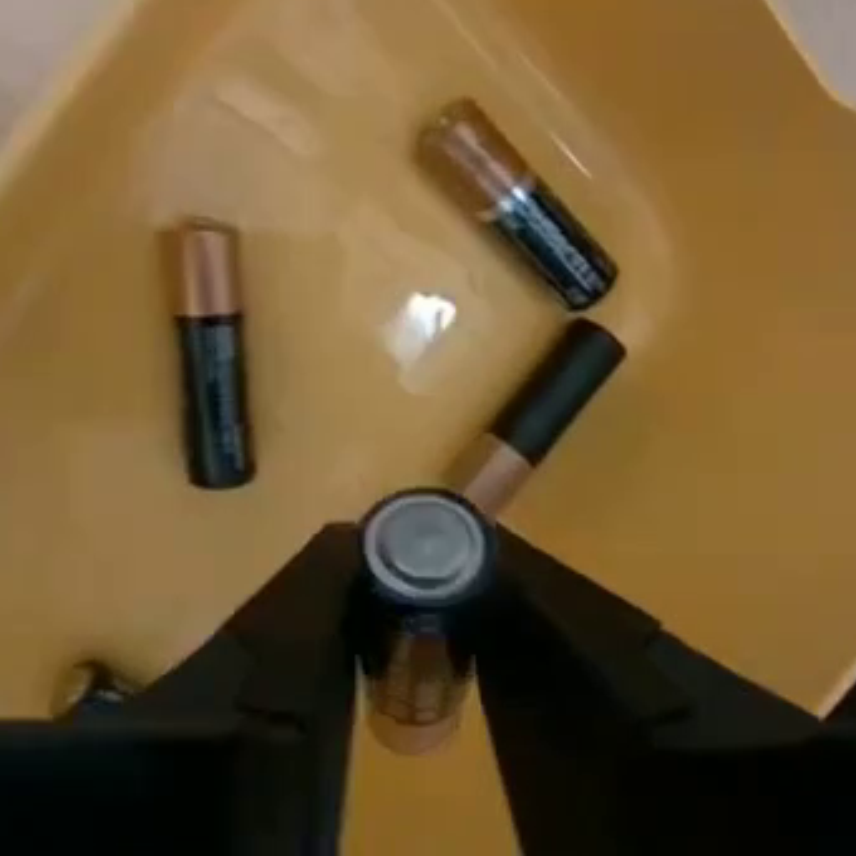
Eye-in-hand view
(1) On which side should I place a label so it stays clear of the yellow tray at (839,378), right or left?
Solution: Left
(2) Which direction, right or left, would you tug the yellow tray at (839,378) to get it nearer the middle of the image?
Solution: Left
